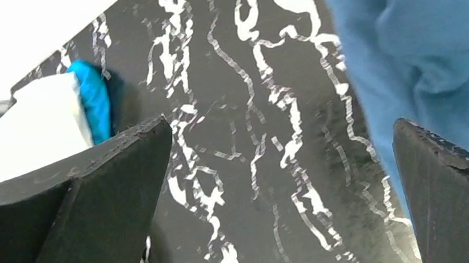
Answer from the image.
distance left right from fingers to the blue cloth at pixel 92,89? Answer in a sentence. The horizontal offset in the image from the tool tip to the blue cloth at pixel 92,89 is 18.3 centimetres left.
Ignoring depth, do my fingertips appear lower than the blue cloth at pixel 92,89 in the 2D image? Yes.
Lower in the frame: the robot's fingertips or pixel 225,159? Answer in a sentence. Pixel 225,159 is lower in the frame.
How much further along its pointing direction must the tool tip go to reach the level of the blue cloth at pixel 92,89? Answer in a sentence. Along the tool axis, the blue cloth at pixel 92,89 sits beyond the tool tip by 14.6 centimetres.
